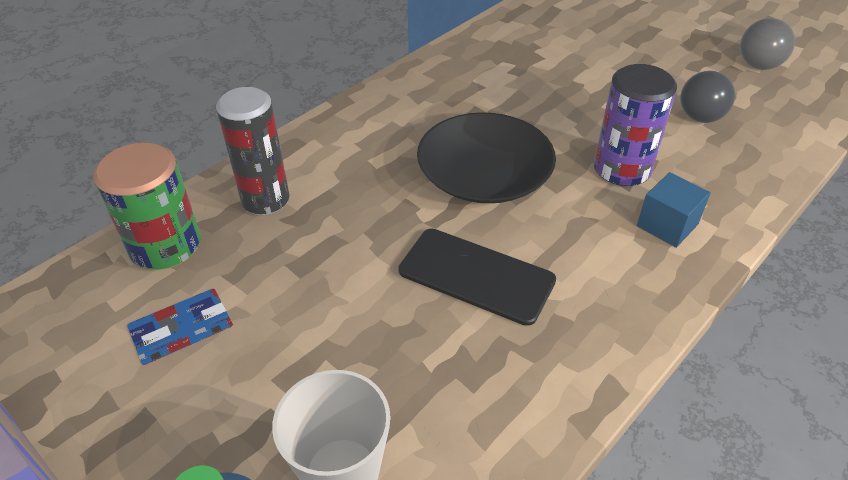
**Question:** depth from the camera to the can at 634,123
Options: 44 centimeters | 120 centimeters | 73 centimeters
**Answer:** 73 centimeters

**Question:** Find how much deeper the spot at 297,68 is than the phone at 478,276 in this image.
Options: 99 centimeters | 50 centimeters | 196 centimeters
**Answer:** 196 centimeters

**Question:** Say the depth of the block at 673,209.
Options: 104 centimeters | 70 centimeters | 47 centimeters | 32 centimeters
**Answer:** 70 centimeters

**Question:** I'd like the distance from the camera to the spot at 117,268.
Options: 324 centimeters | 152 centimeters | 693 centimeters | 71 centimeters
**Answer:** 71 centimeters

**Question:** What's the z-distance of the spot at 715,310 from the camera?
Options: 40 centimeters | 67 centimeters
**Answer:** 67 centimeters

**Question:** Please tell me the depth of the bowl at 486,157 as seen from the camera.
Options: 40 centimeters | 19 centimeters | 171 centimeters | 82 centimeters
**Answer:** 82 centimeters

